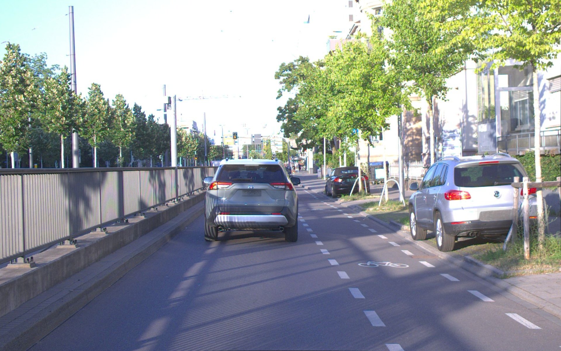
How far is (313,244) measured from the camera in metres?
19.4

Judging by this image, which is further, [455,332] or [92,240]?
[92,240]

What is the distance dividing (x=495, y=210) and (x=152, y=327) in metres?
9.09

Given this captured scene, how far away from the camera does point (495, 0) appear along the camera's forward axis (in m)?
14.7

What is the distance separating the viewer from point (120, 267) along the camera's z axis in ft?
43.8

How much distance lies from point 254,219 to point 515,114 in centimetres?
2280

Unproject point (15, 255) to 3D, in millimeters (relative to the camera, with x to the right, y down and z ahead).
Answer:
(-2584, 812, 9852)

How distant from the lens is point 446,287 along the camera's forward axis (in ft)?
42.6

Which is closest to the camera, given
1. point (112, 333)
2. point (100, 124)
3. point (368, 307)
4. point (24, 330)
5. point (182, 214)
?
point (24, 330)

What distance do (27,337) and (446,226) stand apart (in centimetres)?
1105

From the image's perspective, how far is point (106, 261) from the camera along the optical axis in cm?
1395

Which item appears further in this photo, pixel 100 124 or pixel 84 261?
pixel 100 124

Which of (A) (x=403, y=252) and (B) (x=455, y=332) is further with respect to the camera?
(A) (x=403, y=252)

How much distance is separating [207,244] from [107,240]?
17.4 ft

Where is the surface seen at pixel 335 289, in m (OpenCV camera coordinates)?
(0.70, 1.44, 12.36)

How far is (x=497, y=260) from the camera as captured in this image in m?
15.0

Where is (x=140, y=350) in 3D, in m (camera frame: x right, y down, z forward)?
(-1.13, 1.46, 8.23)

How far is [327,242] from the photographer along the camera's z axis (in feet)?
65.7

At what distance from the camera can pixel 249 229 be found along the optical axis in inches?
741

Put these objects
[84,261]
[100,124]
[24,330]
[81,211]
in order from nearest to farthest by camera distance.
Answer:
[24,330]
[84,261]
[81,211]
[100,124]

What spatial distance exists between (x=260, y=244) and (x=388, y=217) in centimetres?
976

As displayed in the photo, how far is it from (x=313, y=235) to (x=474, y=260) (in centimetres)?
619

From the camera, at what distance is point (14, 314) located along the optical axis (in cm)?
898
